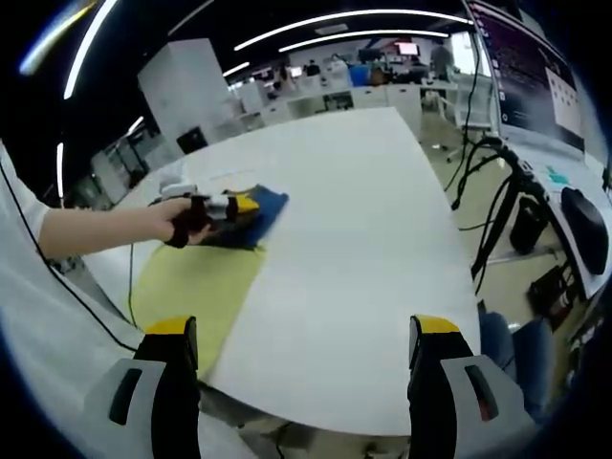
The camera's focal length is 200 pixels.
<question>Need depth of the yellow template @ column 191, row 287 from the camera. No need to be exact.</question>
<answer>329 millimeters.</answer>
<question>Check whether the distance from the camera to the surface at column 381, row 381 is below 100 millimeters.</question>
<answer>No.</answer>
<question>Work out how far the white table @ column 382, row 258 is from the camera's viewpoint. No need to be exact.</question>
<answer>267 millimeters.</answer>
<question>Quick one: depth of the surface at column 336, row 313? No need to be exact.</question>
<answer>231 millimeters.</answer>
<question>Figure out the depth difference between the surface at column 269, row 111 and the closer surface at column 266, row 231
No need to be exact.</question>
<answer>1837 millimeters.</answer>
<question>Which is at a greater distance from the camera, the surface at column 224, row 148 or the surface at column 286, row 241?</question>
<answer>The surface at column 224, row 148.</answer>
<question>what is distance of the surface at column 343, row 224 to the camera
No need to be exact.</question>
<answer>339 millimeters.</answer>
